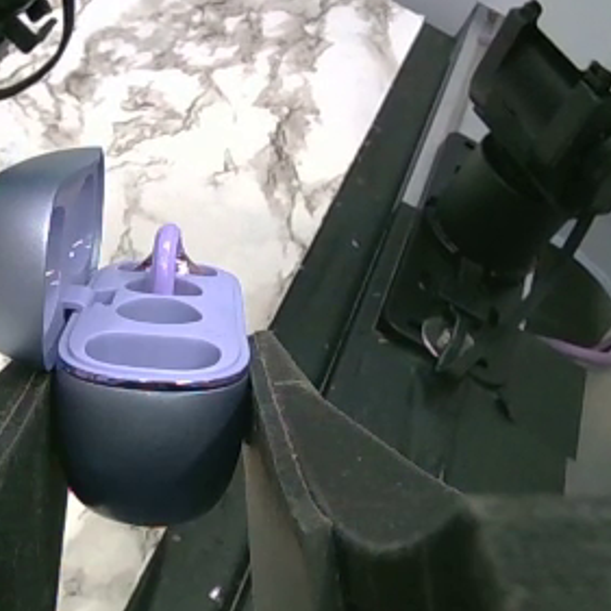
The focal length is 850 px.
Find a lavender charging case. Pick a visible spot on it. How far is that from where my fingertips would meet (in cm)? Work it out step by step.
Where the fingertips would meet: pixel (158, 352), depth ≈ 14.9 cm
Lavender charging case: pixel (148, 364), depth ≈ 11.6 cm
Ahead = object depth − fingertip depth = 11.6 − 14.9 = -3.3 cm
Right of the fingertips ≈ 0.0 cm
Down from the fingertips ≈ -0.3 cm
Distance = √(ahead² + right² + down²) = √((-3.3)² + 0.0² + (-0.3)²) = 3.3 cm
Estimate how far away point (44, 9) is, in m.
0.230
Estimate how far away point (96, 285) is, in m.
0.139
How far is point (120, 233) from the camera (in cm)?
41.0
